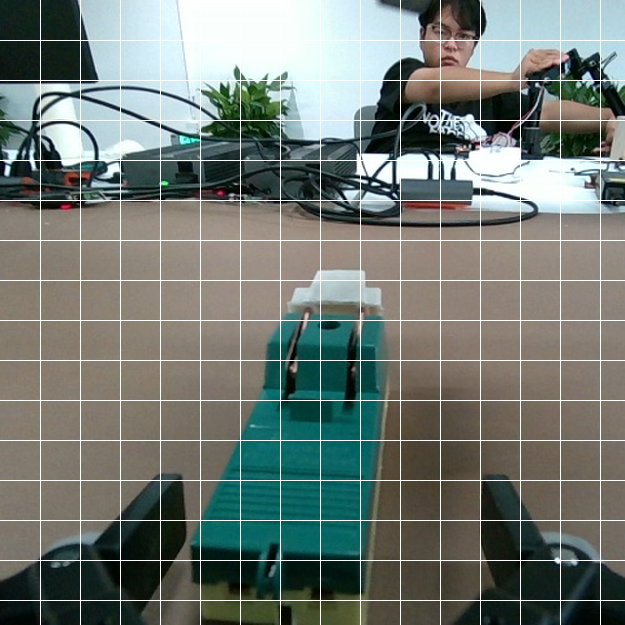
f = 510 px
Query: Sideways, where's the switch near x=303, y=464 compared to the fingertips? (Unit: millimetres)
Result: 11 mm to the left
